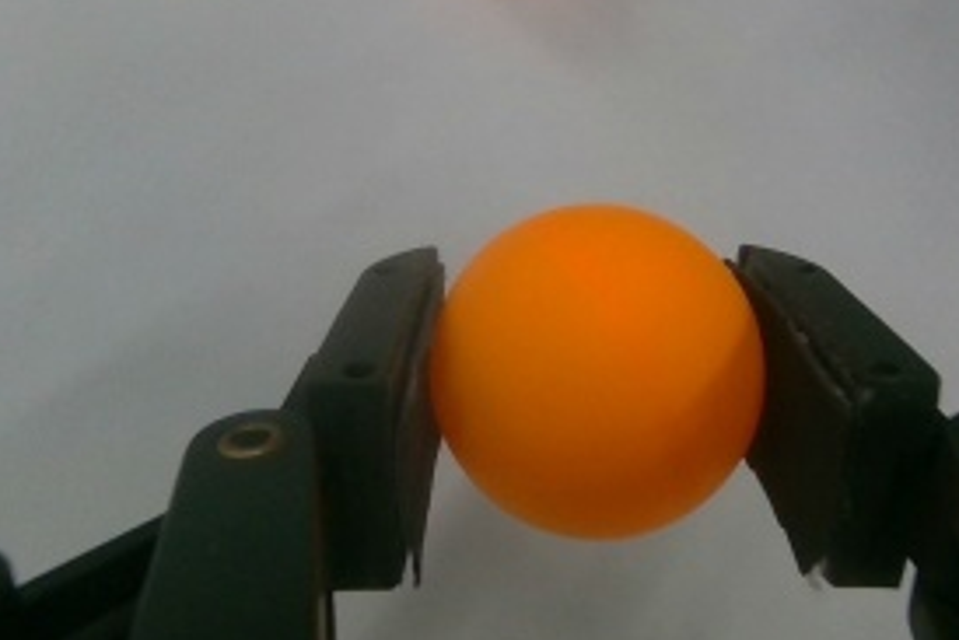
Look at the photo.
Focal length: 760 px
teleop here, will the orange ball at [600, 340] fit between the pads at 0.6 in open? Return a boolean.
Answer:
False
